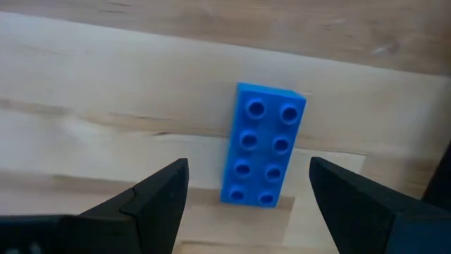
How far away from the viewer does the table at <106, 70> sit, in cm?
12.3 cm.
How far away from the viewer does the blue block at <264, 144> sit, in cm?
12.8 cm.
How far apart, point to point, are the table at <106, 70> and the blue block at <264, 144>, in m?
0.095 m.
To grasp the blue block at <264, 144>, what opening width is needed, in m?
0.036 m.
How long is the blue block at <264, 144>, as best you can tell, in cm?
7.3 cm.
